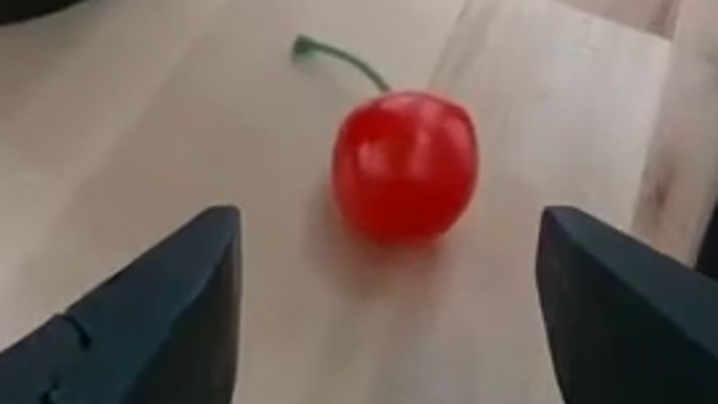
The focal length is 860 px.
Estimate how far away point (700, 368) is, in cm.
6.9
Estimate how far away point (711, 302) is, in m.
0.078
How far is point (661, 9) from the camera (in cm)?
18.8
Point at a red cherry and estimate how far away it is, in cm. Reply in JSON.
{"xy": [407, 151], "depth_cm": 13.3}
